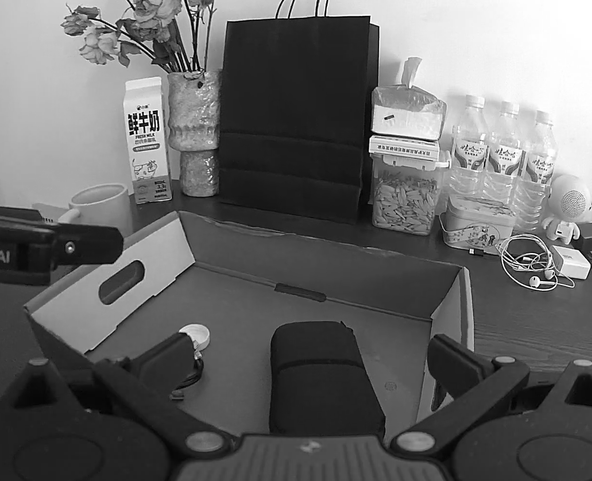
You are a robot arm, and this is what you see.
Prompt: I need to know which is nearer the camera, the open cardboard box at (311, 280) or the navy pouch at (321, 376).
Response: The navy pouch

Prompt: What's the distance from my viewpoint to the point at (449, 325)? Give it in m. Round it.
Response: About 0.28 meters

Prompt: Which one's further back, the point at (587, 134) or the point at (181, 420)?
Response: The point at (587, 134)

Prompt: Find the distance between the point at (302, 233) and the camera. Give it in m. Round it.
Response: About 0.54 meters

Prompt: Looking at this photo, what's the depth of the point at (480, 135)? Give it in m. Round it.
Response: About 0.51 meters

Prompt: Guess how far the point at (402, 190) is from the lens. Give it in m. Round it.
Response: About 0.52 meters

